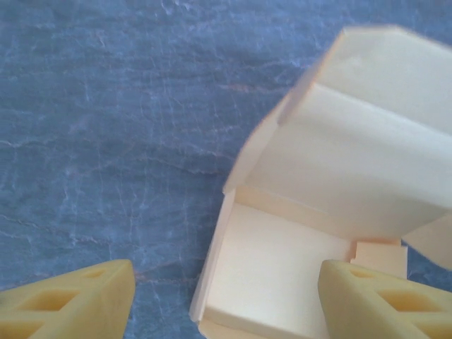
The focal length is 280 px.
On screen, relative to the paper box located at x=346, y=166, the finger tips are lower.
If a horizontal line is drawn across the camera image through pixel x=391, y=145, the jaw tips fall below it.
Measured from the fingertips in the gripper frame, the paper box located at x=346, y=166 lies 73 millimetres to the right, 1 millimetre up and 85 millimetres forward.
